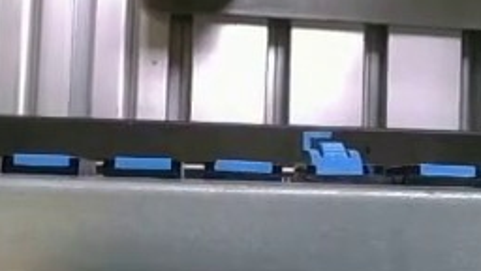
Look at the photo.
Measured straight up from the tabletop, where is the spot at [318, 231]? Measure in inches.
Measured up from the tabletop, the spot at [318, 231] is at 6.8 inches.
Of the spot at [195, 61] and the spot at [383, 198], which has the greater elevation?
Of the spot at [195, 61] and the spot at [383, 198], the spot at [383, 198] is higher.
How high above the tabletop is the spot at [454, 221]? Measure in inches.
The spot at [454, 221] is 6.8 inches above the tabletop.
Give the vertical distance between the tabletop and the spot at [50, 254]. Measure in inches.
The spot at [50, 254] is 6.8 inches above the tabletop.
